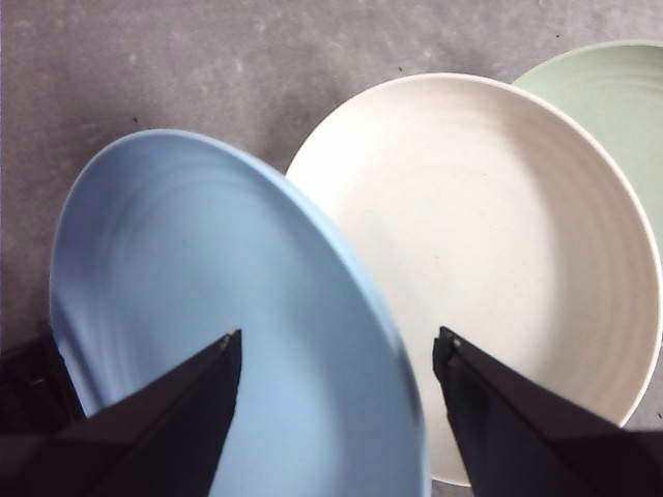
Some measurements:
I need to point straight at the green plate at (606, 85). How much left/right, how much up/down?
right by 17.7 cm / up by 6.4 cm

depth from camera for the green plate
31.3 cm

